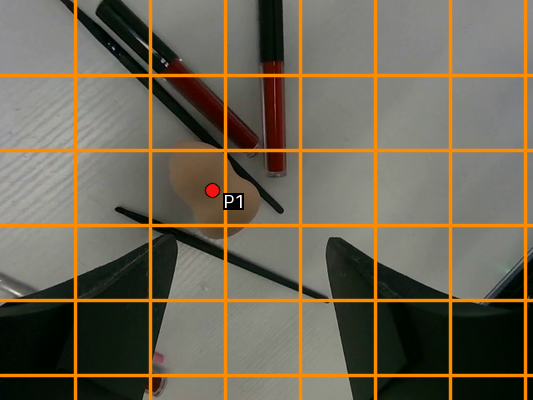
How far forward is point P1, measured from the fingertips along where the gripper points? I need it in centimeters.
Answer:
2.8 cm
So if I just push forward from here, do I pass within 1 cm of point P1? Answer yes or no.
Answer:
no
